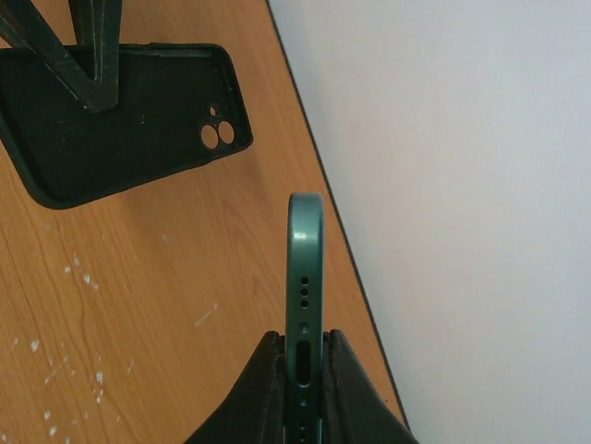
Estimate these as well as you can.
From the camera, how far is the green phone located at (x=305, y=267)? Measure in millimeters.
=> Estimated at 83 mm.
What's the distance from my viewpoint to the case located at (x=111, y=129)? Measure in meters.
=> The camera is 0.192 m from the case located at (x=111, y=129).
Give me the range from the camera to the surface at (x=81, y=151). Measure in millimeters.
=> About 181 mm.
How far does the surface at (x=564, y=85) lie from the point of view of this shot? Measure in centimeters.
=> Looks like 38.5 cm.
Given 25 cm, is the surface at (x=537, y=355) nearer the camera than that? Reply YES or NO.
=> NO
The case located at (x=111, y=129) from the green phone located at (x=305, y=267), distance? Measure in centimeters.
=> I'd say 15.9 cm.
